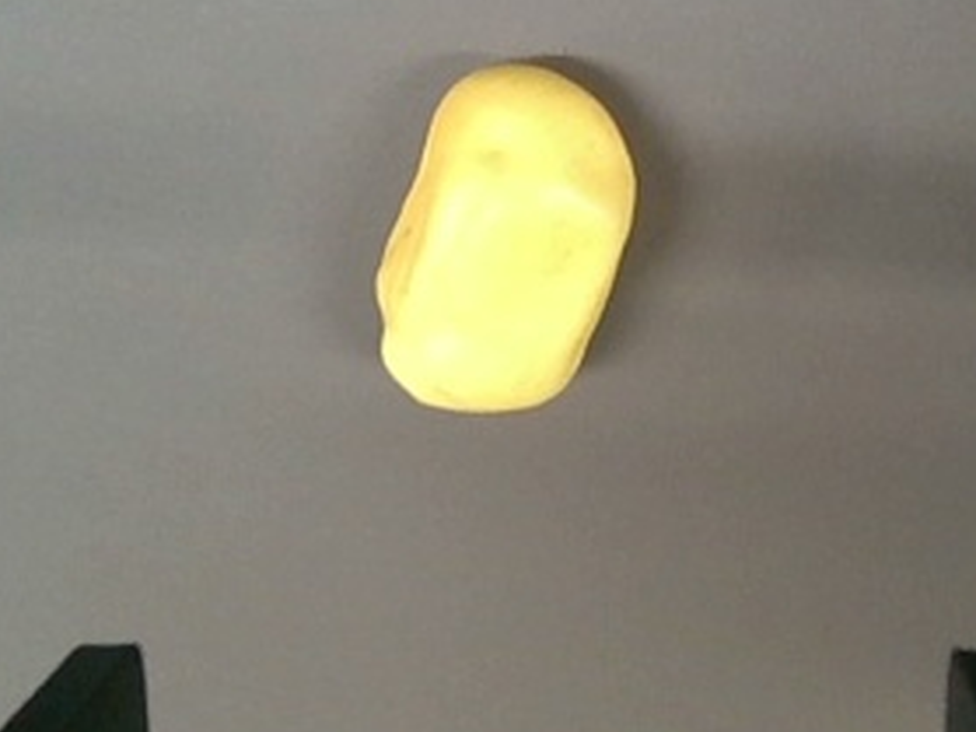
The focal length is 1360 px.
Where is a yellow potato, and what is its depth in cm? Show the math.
Pixel: (508, 236)
Edges: (448, 408), (565, 81)
Span in the image = sqrt((565 - 448)^2 + (408 - 81)^2) = 347 px
Actual span ≈ 8.6 cm
Depth = focal length * actual span / span in the image = 1360 * 8.6 / 347 = 33.7 cm
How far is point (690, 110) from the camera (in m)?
0.356
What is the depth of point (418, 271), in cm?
32.4
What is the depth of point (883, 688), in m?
0.410
